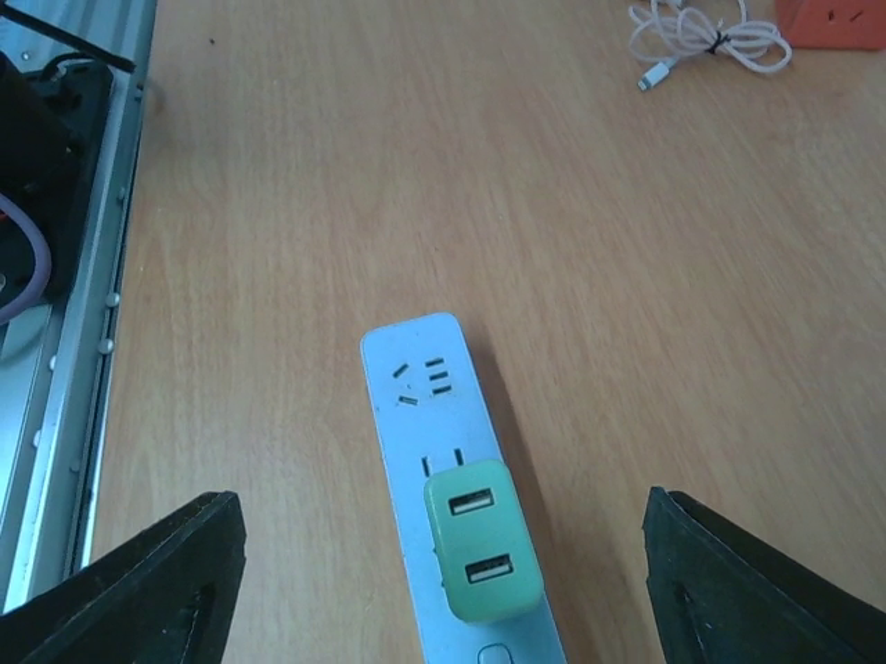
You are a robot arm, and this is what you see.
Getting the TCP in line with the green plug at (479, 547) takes 10 millimetres right and 44 millimetres down.
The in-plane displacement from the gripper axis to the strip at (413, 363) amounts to 12 millimetres left and 39 millimetres down.
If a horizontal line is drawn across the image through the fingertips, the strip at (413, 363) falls above it.
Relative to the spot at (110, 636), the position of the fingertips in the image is higher.
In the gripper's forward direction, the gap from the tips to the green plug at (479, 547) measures 34 millimetres.
